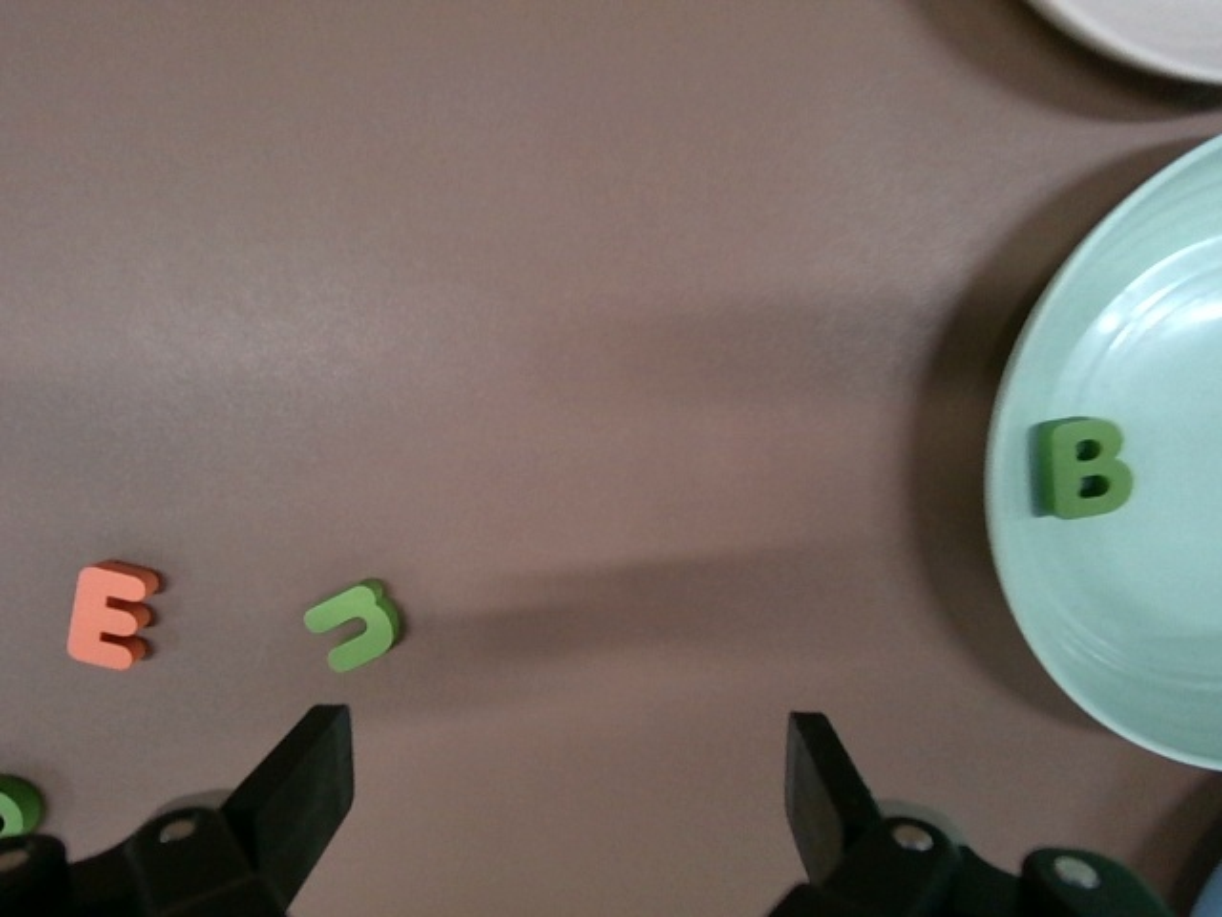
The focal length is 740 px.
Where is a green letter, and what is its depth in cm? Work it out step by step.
Position in the image: (1083, 478)
Opposite edges: (1078, 419), (1089, 514)
Size in the image = √((1089 - 1078)² + (514 - 419)²) = 96 px
Physical size ≈ 3.0 cm
Distance = focal length · physical size / size in the image = 740 · 3.0 / 96 = 23.1 cm
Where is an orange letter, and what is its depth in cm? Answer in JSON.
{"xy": [107, 612], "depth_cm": 22.7}
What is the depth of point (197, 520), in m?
0.231
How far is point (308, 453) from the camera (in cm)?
22.9
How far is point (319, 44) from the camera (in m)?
0.210
